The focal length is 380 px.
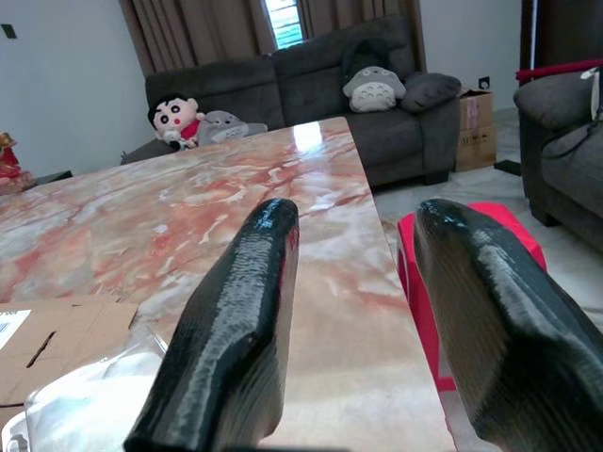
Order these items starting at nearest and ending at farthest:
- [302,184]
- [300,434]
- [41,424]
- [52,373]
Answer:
[300,434] < [41,424] < [52,373] < [302,184]

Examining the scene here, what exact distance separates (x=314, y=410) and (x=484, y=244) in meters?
0.186

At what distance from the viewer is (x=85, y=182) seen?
90.9 cm

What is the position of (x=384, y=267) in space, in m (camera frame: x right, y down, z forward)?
(0.075, 0.042, 0.328)

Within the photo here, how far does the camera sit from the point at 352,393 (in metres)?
0.223

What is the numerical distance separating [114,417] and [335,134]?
0.637 meters

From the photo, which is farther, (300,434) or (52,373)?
(52,373)

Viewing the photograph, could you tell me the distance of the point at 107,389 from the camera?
26.8 cm

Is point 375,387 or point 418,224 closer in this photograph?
point 418,224

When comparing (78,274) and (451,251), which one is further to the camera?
(78,274)

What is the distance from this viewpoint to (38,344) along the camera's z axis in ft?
1.048

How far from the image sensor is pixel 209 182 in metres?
0.665

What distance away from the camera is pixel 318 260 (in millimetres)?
362

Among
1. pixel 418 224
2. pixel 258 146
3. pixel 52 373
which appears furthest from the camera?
pixel 258 146

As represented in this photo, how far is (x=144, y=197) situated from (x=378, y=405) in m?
0.581

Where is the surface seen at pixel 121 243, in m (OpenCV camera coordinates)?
(-0.236, 0.032, 0.507)

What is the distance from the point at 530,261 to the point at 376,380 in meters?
0.186

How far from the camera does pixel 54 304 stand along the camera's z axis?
1.204ft

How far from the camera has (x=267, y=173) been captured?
2.080 feet

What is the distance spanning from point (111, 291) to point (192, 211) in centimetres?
18.3

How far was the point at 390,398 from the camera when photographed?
0.704ft

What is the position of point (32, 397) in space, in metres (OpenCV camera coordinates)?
(-0.193, 0.130, 0.279)

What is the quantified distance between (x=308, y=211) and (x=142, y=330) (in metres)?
0.225
